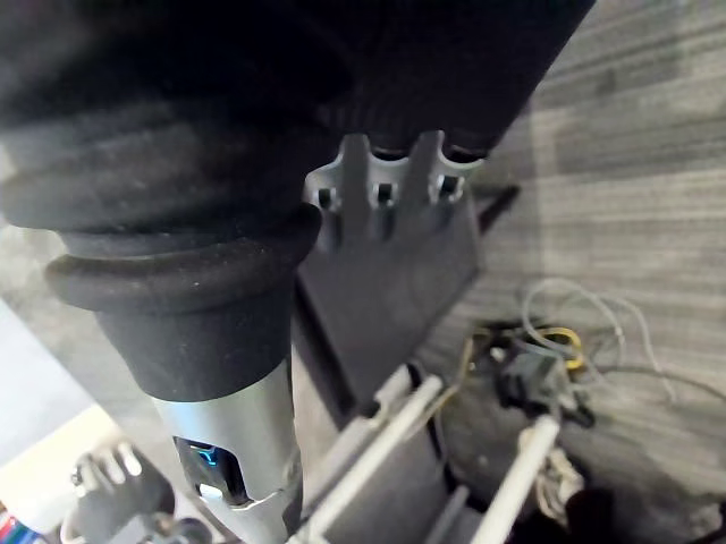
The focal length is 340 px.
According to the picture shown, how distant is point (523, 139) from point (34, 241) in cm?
71.4

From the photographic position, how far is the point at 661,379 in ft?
2.454

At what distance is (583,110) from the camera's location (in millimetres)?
568

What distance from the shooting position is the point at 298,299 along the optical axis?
0.349 m

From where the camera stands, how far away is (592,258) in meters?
0.698

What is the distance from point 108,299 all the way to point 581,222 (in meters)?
0.781

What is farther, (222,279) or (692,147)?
(692,147)

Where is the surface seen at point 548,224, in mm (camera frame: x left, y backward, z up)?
(-392, -714, 115)

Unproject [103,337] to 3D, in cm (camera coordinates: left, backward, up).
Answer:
(17.7, -24.1, -4.0)

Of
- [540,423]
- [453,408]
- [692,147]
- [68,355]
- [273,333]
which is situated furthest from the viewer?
[453,408]

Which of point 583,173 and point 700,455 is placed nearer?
point 583,173

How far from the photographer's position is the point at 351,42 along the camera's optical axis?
0.061 m

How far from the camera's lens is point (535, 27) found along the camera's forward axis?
3.19 inches

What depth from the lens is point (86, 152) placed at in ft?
0.168

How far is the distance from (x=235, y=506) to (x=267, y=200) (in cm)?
9.7

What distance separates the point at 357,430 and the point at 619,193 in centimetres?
93.7

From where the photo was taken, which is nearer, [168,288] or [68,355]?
[168,288]

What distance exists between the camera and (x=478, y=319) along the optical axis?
974mm

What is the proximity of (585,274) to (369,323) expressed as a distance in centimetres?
55.4

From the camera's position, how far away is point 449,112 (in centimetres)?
9.3

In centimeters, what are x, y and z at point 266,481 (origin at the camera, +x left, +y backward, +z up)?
(2.8, -10.5, -6.1)

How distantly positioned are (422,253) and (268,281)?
43.1cm

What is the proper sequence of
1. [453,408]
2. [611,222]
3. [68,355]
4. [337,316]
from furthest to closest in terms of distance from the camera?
[453,408], [611,222], [337,316], [68,355]
